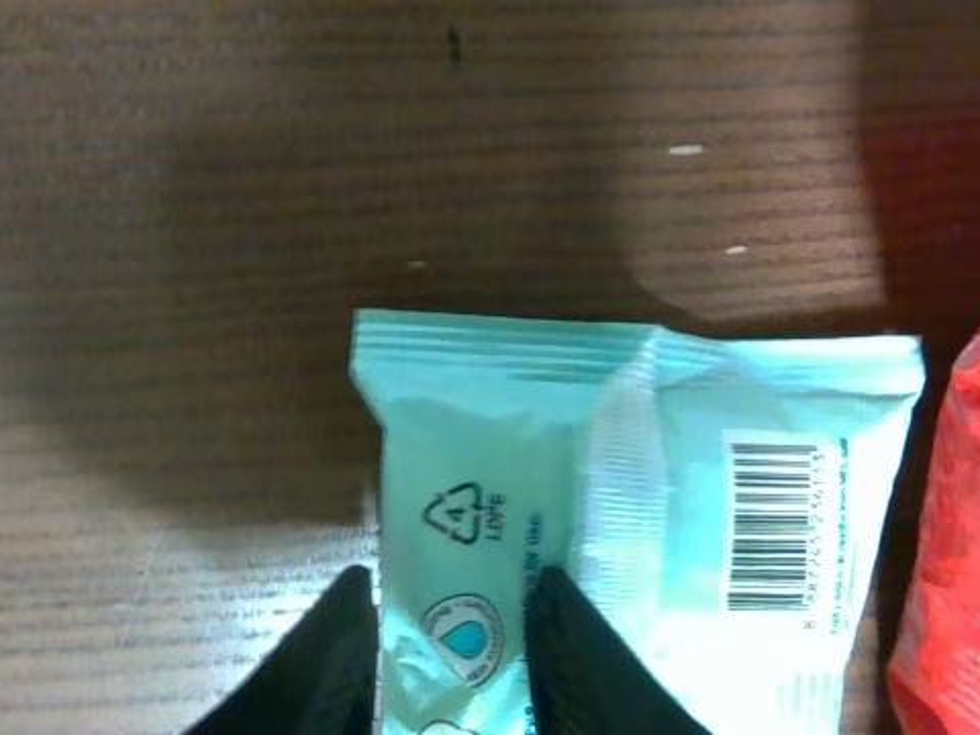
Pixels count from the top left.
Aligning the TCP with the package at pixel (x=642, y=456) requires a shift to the right.
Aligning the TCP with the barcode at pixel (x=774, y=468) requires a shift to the right.
